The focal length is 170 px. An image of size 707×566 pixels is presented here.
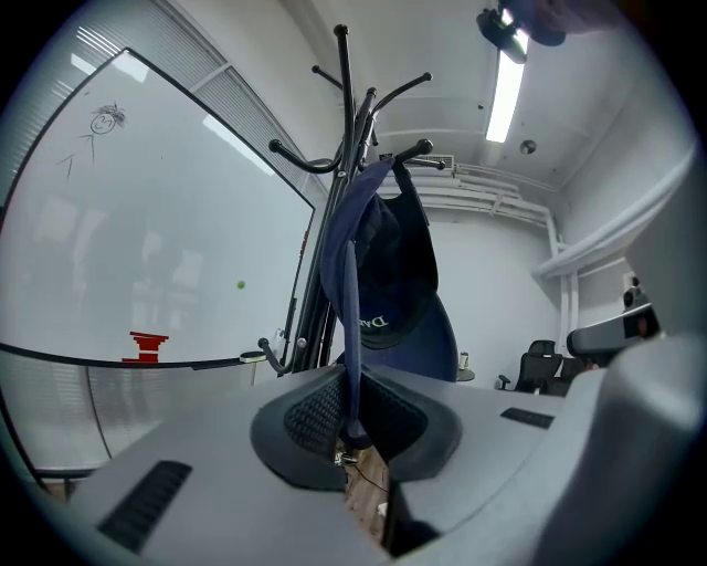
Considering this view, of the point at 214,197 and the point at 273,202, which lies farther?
the point at 273,202

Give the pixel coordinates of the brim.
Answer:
[350,333]

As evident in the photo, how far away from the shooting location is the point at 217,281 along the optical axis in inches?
19.67

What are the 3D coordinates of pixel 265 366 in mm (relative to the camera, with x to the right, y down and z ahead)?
(-668, 647, 1133)

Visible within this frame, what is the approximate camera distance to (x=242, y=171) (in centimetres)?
50.9

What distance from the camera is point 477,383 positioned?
1.50 m

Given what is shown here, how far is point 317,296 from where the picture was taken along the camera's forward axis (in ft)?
0.65

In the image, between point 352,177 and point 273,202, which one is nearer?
point 352,177

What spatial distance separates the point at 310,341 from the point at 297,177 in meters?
1.52

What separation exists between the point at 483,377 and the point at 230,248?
99.13 inches

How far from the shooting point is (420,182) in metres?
1.83

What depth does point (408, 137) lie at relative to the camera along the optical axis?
1.68 m

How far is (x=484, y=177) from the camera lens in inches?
63.65

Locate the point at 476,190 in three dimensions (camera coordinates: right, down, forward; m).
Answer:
(1.547, -1.150, 1.627)

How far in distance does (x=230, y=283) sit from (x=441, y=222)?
8.259 ft

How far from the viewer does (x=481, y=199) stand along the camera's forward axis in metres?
1.67

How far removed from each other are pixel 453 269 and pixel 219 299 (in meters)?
2.30

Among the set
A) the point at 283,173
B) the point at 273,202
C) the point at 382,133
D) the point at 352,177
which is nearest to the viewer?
the point at 352,177
